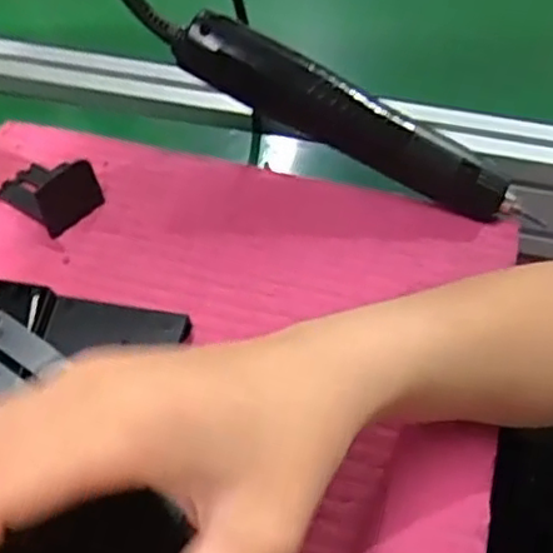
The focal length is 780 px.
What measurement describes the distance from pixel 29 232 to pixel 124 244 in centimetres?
5.4

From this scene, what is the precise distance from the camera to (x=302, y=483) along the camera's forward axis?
21.3cm

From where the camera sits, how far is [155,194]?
45.2 centimetres

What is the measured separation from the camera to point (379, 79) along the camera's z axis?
1.39 meters

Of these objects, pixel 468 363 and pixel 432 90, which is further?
pixel 432 90

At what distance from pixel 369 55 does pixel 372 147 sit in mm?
967

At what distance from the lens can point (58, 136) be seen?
19.22 inches

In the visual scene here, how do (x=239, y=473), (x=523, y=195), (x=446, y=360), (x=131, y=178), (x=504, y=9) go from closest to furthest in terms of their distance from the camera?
(x=239, y=473) < (x=446, y=360) < (x=131, y=178) < (x=523, y=195) < (x=504, y=9)

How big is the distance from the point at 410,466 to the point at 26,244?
0.23 meters

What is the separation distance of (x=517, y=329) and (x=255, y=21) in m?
1.11

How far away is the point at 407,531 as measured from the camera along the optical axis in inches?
12.60

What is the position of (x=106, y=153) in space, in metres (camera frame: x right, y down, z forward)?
(-0.103, -0.074, 0.473)

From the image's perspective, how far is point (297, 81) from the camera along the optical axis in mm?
425

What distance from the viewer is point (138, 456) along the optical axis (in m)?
0.19

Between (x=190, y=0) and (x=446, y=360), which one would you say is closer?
(x=446, y=360)

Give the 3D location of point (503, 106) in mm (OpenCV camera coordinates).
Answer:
(403, -300, 1395)

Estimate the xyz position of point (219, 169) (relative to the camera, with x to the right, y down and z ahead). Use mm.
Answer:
(-34, -64, 469)

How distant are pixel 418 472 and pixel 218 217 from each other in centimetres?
18.2

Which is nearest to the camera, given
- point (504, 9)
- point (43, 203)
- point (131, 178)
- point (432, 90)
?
point (43, 203)

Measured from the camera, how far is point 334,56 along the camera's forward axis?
1.37m

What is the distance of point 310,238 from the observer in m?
0.43

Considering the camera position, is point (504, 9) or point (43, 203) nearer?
point (43, 203)

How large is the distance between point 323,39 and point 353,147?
0.97 m
